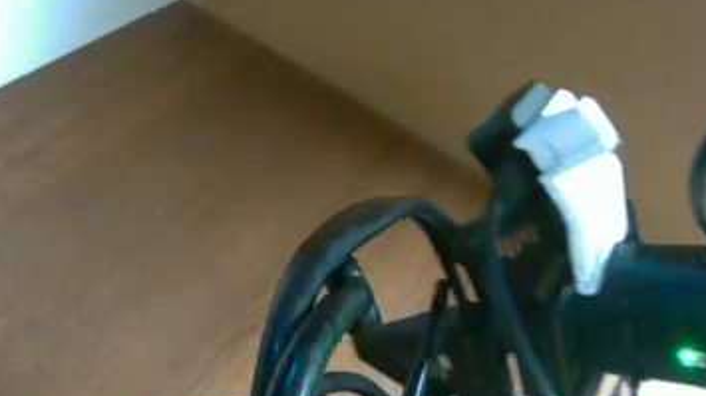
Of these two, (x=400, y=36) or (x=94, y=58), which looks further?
(x=400, y=36)

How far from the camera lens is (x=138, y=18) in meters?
0.92

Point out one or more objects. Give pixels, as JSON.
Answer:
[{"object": "cables", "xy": [289, 359]}]

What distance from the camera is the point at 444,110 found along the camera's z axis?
924 millimetres

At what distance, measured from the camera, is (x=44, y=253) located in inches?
23.55

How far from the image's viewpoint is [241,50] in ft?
3.14

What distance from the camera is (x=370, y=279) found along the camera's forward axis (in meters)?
0.73

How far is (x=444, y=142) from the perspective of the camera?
94.8cm

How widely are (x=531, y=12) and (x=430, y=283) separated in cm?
34.8

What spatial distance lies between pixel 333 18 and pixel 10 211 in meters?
0.51

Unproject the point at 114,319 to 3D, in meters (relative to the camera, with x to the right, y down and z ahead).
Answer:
(-0.223, 0.113, 0.577)

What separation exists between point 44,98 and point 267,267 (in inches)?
13.47

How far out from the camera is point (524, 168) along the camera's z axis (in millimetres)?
260

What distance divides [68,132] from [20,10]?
14.3cm

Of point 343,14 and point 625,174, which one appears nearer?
point 625,174

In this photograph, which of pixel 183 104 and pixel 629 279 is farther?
pixel 183 104

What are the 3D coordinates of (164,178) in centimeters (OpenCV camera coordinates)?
(-21.6, -2.3, 72.3)

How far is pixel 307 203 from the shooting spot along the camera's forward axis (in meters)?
0.78
